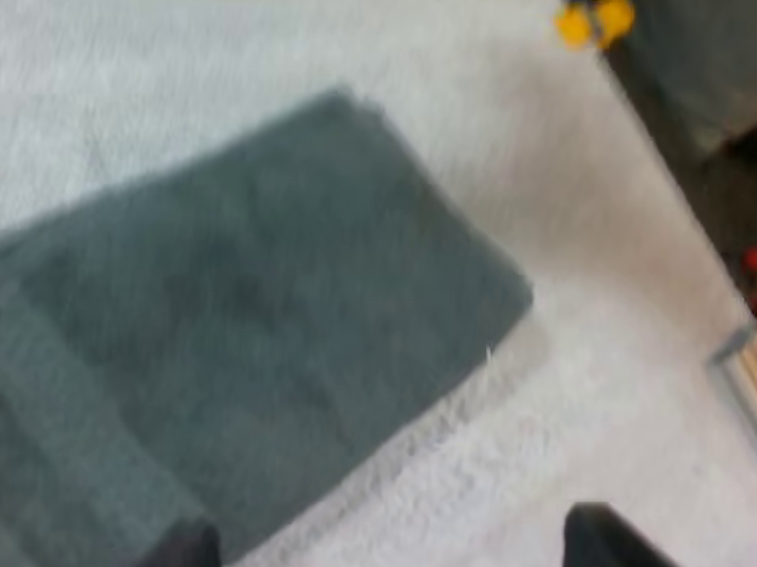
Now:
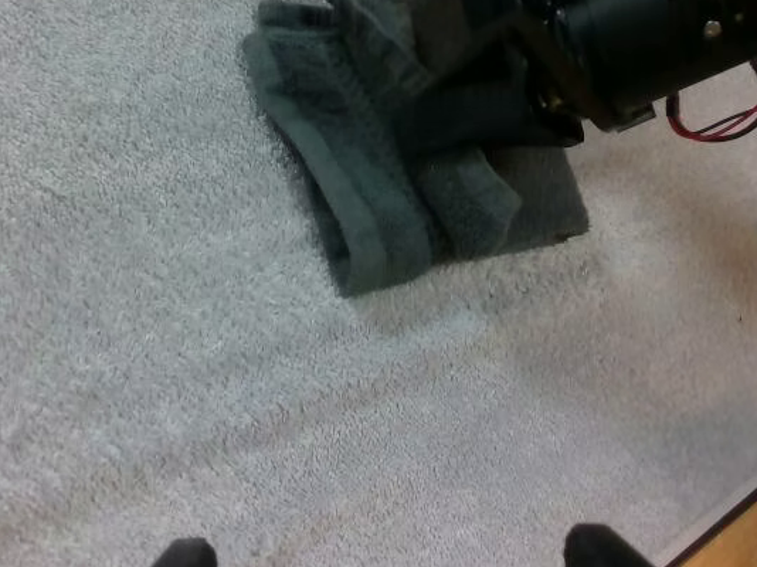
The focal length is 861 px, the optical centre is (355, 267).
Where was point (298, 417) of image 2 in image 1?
out of view
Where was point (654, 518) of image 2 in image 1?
out of view
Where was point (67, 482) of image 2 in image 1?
out of view
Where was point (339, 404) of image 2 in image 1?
out of view
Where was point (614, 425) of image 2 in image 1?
out of view
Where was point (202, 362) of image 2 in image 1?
out of view
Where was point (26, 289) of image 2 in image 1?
out of view
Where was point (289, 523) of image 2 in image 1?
out of view
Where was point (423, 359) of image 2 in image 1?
out of view
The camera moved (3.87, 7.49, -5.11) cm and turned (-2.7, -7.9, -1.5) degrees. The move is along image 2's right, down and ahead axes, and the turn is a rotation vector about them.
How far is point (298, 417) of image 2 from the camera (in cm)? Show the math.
Same point in image 1: out of view, so can't triangulate
Depth by eye ≈ 31.8 cm
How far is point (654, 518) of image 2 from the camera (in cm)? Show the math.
Same point in image 1: out of view, so can't triangulate
Depth by eye ≈ 39.6 cm
